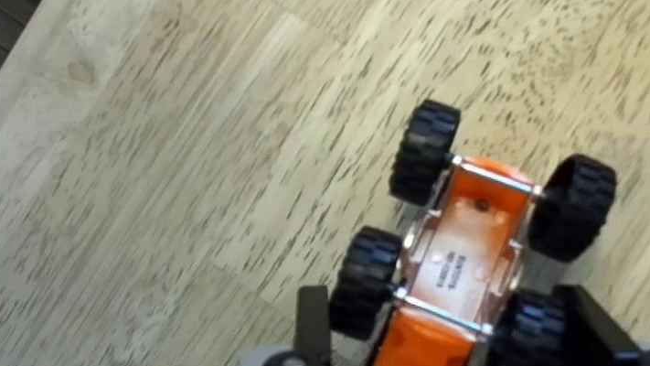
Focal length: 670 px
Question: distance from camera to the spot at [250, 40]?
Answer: approx. 223 mm

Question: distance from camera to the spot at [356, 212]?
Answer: approx. 209 mm

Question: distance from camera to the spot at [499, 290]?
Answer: approx. 167 mm

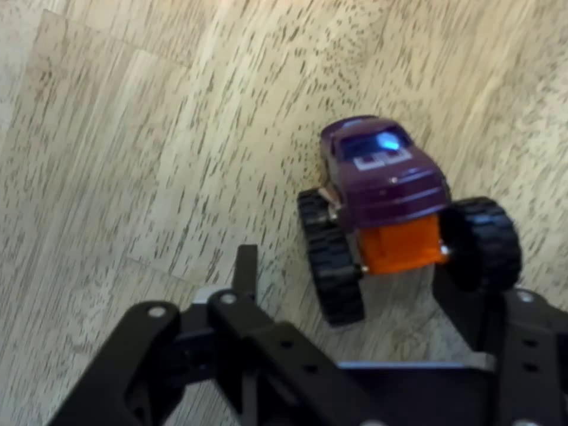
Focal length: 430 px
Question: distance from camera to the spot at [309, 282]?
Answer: approx. 178 mm

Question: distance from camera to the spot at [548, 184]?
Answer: approx. 169 mm

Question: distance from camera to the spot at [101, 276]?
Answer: approx. 182 mm

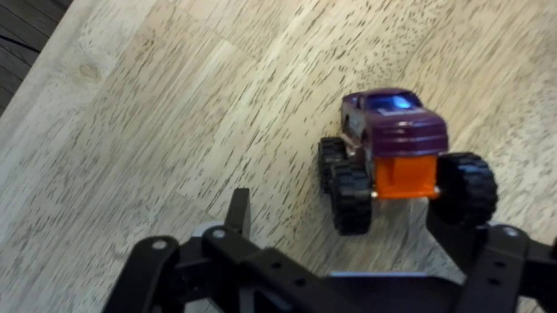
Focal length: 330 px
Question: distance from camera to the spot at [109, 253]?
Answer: approx. 179 mm

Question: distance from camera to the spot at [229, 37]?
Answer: approx. 174 mm

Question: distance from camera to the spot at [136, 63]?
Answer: approx. 176 mm

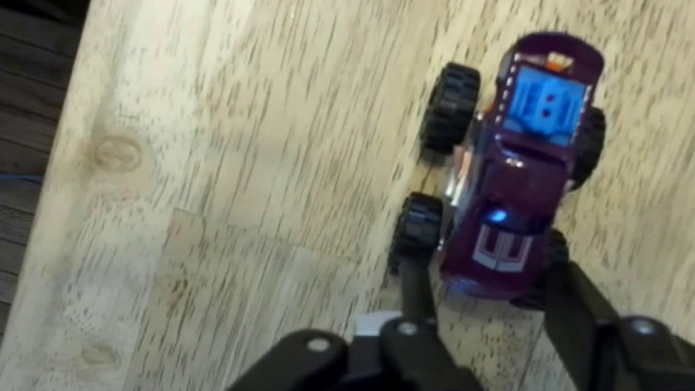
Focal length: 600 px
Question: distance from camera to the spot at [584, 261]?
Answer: approx. 201 mm

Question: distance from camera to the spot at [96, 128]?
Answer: approx. 198 mm

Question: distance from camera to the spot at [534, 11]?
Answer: approx. 195 mm

